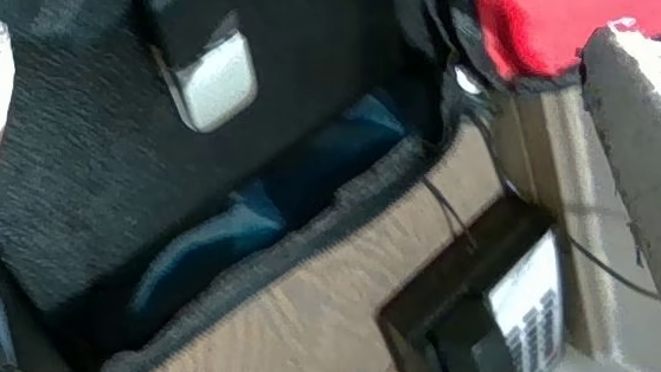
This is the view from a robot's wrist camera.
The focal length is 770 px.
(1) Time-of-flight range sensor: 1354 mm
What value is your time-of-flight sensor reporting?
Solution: The time-of-flight sensor reports 1354 mm.
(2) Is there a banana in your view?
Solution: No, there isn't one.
(3) Is it the case located at x=92, y=56 or the point at x=213, y=245 that's closer to the camera? Reply in plain English.
Solution: When the case located at x=92, y=56 and the point at x=213, y=245 are compared by distance to the camera, the closer is the case located at x=92, y=56.
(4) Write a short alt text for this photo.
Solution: A blurry, tilted view of a dark fabric surface with a silvery rounded object on it, beside a wood-toned surface.
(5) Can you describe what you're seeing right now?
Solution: I see a dark, fabric-lined item, possibly an open bag or case, with a pale metallic object at the top, something bright red in the upper right corner, and a dark device with a white panel and rows of dark keys or markings at the lower right.
(6) Which object has the greater depth, the point at x=43, y=351 or the point at x=576, y=29? Reply in plain English.
Solution: Between the point at x=43, y=351 and the point at x=576, y=29, the object deeper in the scene is the point at x=576, y=29.
